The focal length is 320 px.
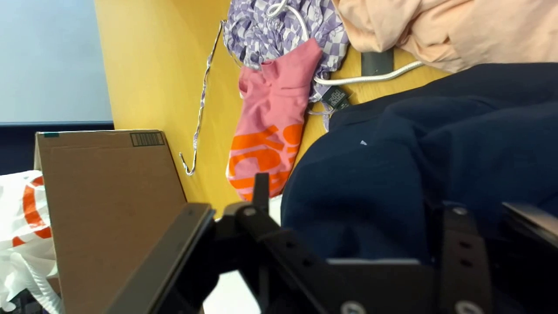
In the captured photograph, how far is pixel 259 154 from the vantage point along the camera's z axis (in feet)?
1.460

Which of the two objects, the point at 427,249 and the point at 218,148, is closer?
the point at 427,249

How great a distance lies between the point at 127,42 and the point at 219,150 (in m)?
0.598

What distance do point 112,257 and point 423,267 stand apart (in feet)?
2.039

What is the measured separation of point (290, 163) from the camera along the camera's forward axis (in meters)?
0.446

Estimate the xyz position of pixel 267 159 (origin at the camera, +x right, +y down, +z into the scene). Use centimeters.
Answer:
(-1.5, 0.3, 44.5)

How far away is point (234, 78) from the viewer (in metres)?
0.562

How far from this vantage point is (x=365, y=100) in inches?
14.49

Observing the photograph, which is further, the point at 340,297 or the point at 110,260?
the point at 110,260

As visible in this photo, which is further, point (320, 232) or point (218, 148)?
point (218, 148)

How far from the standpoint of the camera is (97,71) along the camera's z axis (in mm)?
2498

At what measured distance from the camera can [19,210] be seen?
596mm

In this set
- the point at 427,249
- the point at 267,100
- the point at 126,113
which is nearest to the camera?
the point at 427,249

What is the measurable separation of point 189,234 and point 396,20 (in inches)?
10.43

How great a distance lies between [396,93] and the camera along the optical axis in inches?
12.80

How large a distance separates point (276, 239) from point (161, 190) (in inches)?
26.04

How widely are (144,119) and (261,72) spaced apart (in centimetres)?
57.5

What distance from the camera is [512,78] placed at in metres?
0.232

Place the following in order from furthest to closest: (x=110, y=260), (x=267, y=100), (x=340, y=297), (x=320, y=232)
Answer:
(x=110, y=260)
(x=267, y=100)
(x=320, y=232)
(x=340, y=297)

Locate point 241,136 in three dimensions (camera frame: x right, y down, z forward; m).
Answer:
(-0.052, -0.029, 0.453)

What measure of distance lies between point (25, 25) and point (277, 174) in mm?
2695

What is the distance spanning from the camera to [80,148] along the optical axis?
64.6 cm

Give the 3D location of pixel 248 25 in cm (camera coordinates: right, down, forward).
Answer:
(-4.7, -20.7, 50.2)
